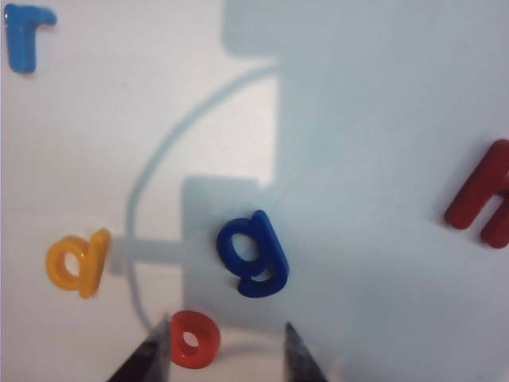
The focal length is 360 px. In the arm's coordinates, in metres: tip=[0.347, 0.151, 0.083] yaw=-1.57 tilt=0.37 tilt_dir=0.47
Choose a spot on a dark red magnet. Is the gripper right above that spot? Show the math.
Dark red magnet: at (488, 181)
Spot straight below the gripper: (256, 262)
Error right in the image ≈ 0.076 m
Error up in the image ≈ 0.036 m
Image right, in the arm's axes = (cos(yaw), sin(yaw)) = (cos(-1.57), sin(-1.57)) = (0.001, -1.000)
Image up, in the arm's axes = (-sin(yaw), cos(yaw)) = (1.000, 0.001)
Move = error right · image right + error up · image up = 0.076 · (0.001, -1.000) + 0.036 · (1.000, 0.001) = (0.036, -0.076) m
Goal = tip + move = (0.347, 0.151) + (0.036, -0.076) = (0.383, 0.075) m
Length of the move = √(0.036² + (-0.076)²) = 0.084 m
Lined up (within 0.02 m)? 0.084 ≥ 0.02, so no
